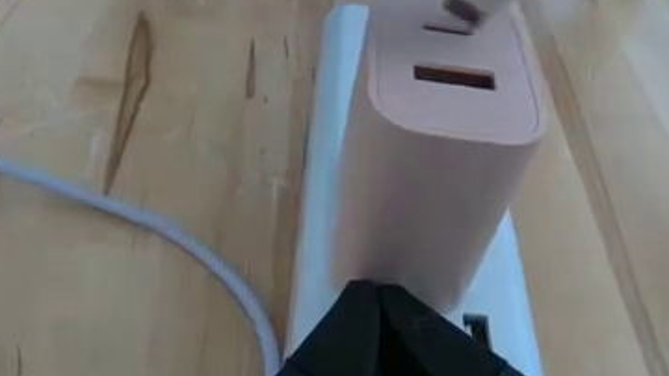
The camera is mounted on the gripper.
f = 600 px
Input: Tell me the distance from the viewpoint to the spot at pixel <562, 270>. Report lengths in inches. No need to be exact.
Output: Roughly 7 inches.
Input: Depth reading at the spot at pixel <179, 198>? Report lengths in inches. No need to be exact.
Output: Roughly 7 inches.
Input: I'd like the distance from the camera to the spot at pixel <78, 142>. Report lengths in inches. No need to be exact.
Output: Roughly 8 inches.
